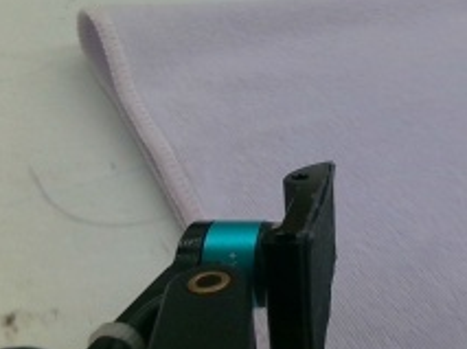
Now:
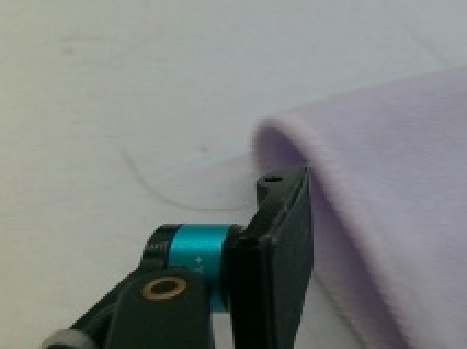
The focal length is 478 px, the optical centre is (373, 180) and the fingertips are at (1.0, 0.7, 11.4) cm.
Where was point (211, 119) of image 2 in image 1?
[122, 137]
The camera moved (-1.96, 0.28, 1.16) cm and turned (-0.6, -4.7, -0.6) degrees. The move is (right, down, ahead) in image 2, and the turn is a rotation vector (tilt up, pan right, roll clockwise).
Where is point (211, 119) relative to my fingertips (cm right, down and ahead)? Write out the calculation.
Match in image 1: (122, 137)
Lens distortion: small
With the camera's turn undone = (122, 137) rotated by (0.6, 4.7, 0.6) degrees = (170, 131)
Shift in x = 170 − 211 = -41 px
Pixels from centre = 170 − 373 = -203 px
Depth = (focal length × move right − pixels from centre × move ahead) ÷ shift = (478 × (-1.96) − (-203) × 1.16) ÷ (-41) = (-936.88 − (-235.48)) ÷ (-41) = -701.4 ÷ (-41) = 17.1 cm
Right of the camera = (x − centre x) × depth ÷ focal length = (211 − 373) × 17.1 ÷ 478 = -5.8 cm
Down from the camera = (y − centre y) × depth ÷ focal length = (119 − 180) × 17.1 ÷ 478 = -2.2 cm
From the fingertips = (right, down, depth) − fingertips = (-5.8, -2.2, 17.1) − (1.0, 0.7, 11.4) = (-6.8, -2.9, 5.7) cm
Between the fingers? no
